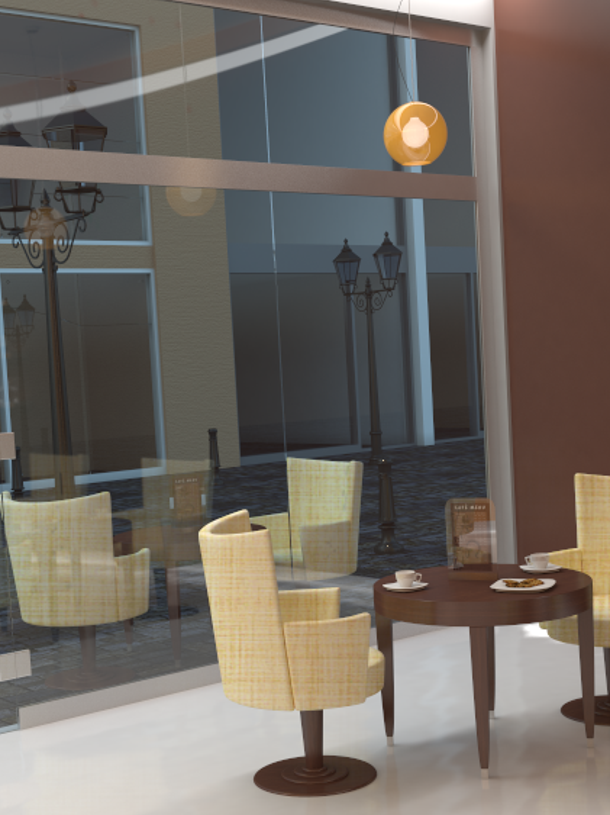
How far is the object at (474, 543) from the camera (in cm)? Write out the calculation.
Opposite edges: (469, 498), (472, 579)
Real size: about 32.9 cm
Size in the image = sqrt((472 - 469)^2 + (579 - 498)^2) = 81 px
Focal length: about 1280 px
Distance = focal length * real size / size in the image = 1280 * 32.9 / 81 = 519.9 cm
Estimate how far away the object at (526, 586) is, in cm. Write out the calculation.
Opposite edges: (490, 585), (554, 584)
Real size: about 24.8 cm
Size in the image = sqrt((554 - 490)^2 + (585 - 584)^2) = 64 px
Distance = focal length * real size / size in the image = 1280 * 24.8 / 64 = 496.0 cm
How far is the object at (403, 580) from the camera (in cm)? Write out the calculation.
Opposite edges: (383, 583), (428, 585)
Real size: about 17.9 cm
Size in the image = sqrt((428 - 383)^2 + (585 - 583)^2) = 45 px
Distance = focal length * real size / size in the image = 1280 * 17.9 / 45 = 509.2 cm
